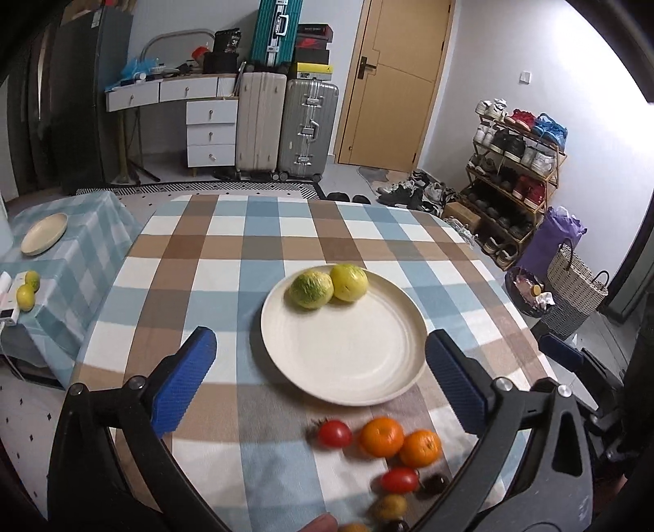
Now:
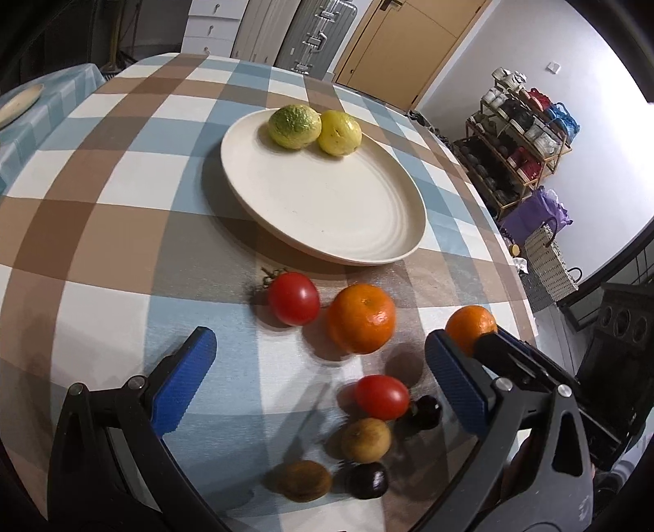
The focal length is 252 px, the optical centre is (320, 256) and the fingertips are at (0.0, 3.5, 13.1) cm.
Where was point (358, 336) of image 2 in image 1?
[376, 452]
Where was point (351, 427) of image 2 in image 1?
[379, 502]
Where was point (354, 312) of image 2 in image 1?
[372, 439]
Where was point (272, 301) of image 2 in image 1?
[320, 438]
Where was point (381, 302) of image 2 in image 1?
[390, 429]
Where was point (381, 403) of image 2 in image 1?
[398, 485]
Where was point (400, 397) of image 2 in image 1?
[411, 479]
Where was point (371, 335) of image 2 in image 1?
[385, 449]
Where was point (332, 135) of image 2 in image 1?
[343, 291]
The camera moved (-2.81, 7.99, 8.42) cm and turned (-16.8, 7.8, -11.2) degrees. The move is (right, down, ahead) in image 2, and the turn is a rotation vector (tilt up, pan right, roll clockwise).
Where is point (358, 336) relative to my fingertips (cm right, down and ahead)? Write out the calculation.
In image 1: (376, 452)
Lens distortion: too large to triangulate
Depth ≈ 14.5 cm
Right of the camera ≈ 2.3 cm
Down from the camera ≈ 4.8 cm
Offset = (right, down, depth) − fingertips = (2.3, 4.8, 14.5) − (0.0, 3.5, 13.1) = (2.3, 1.3, 1.4) cm
Between the fingers? maybe
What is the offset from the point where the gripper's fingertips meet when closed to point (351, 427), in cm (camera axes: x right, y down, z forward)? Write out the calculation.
In image 1: (379, 502)
Lens distortion: large, but it mostly cancels out here
Corrected for the turn = (379, 502) rotated by (16.8, -7.8, 11.2) degrees = (303, 388)
Shift in x = 303 − 351 = -48 px
Pixels from centre = 303 − 320 = -17 px
Depth = (focal length × move right − pixels from centre × move ahead) / shift = (252 × (-2.81) − (-17) × 8.42) / (-48) = (-708.12 − (-143.14)) / (-48) = -564.98 / (-48) = 11.8 cm
Right of the camera ≈ 1.8 cm
Down from the camera ≈ 9.7 cm
Offset = (right, down, depth) − fingertips = (1.8, 9.7, 11.8) − (0.0, 3.5, 13.1) = (1.8, 6.2, -1.3) cm
Between the fingers? no
